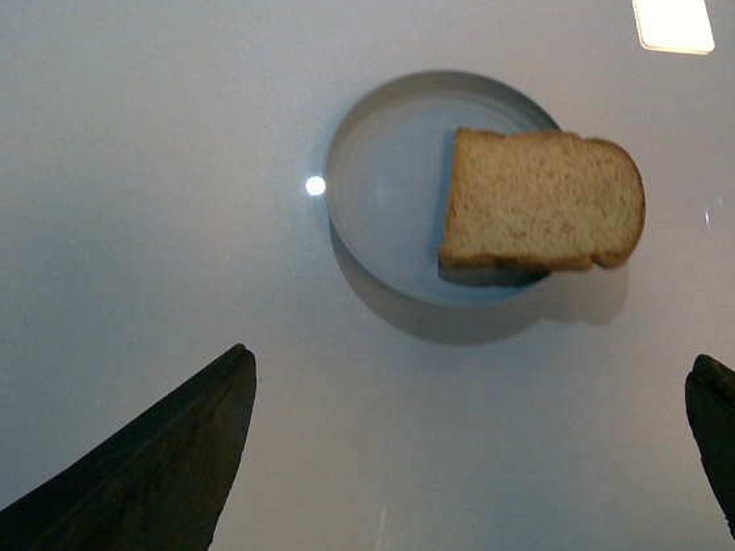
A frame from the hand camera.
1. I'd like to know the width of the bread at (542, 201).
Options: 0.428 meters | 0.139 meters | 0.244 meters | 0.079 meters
0.139 meters
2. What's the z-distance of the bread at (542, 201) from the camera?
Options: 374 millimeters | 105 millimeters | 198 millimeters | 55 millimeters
374 millimeters
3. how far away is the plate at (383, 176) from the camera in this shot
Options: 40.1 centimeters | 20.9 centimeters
40.1 centimeters
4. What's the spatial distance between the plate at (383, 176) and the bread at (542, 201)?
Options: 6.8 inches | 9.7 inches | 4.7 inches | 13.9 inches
4.7 inches
